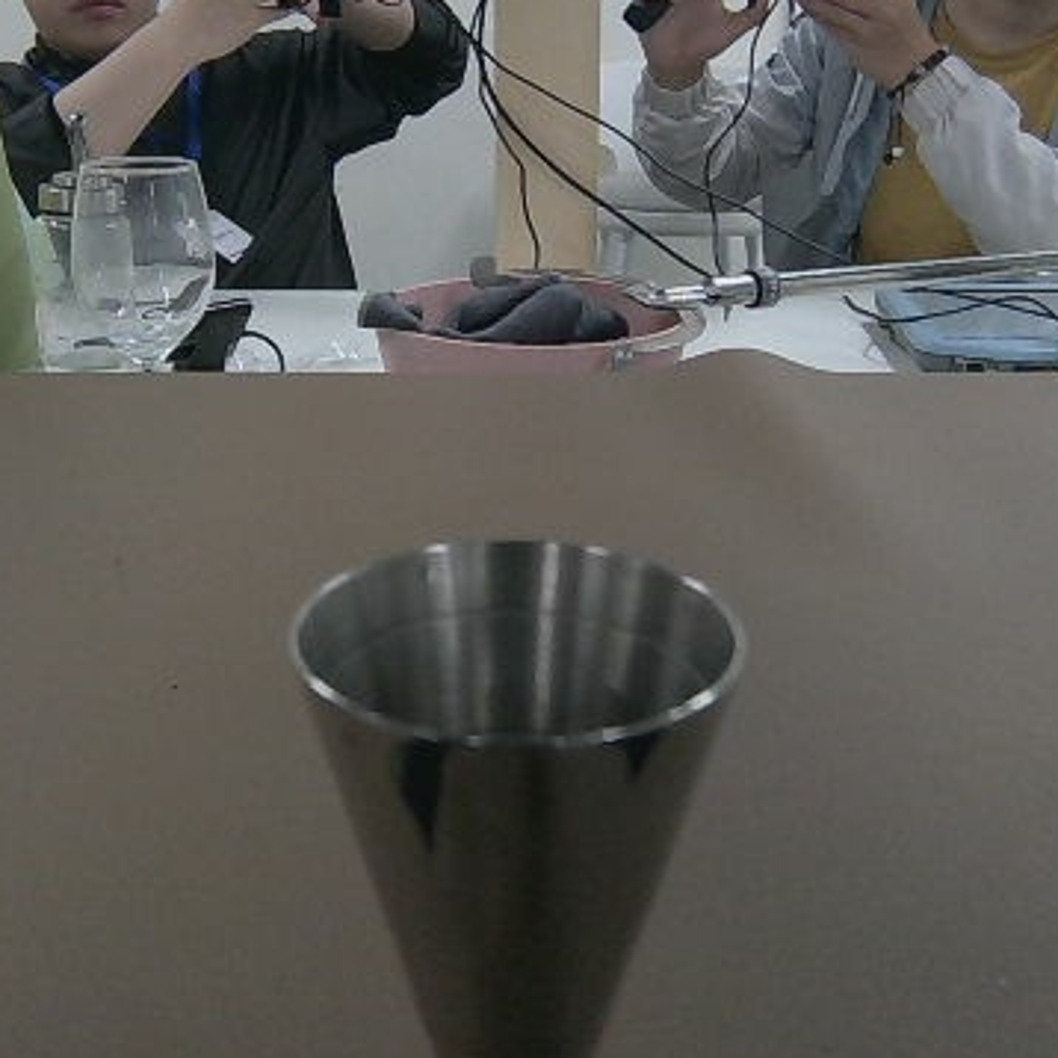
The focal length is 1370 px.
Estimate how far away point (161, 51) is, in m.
1.246
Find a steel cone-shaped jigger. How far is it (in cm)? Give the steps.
Location: (515, 698)
Opposite edges: (480, 544), (626, 950)
Span in pixels = sqrt((626 - 480)^2 + (950 - 544)^2) = 431 px
Real span ≈ 4.7 cm
Depth = focal length * real span / span in pixels = 1370 * 4.7 / 431 = 14.9 cm
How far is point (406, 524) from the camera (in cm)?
48.7
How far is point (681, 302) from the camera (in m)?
0.841
